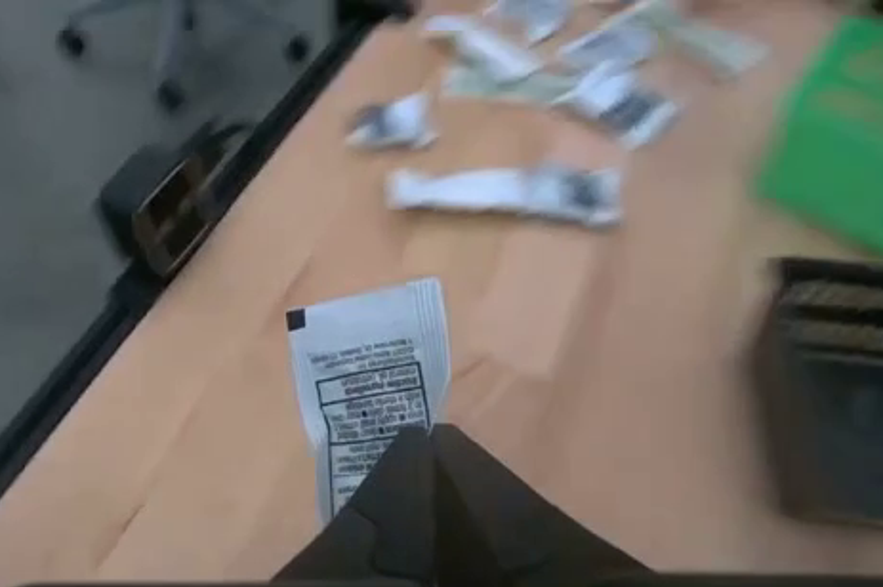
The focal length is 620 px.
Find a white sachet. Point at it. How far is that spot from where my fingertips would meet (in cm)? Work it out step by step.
Where the fingertips would meet: at (433, 452), depth ≈ 10.9 cm
White sachet: at (372, 389), depth ≈ 10.8 cm
Forward = object depth − fingertip depth = 10.8 − 10.9 = -0.1 cm
Right of the fingertips ≈ -1.1 cm
Down from the fingertips ≈ -1.1 cm
Distance = √(forward² + right² + down²) = √((-0.1)² + (-1.1)² + (-1.1)²) = 1.6 cm
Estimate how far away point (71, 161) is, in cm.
142.9
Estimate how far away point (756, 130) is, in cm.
38.4
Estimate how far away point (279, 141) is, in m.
0.375
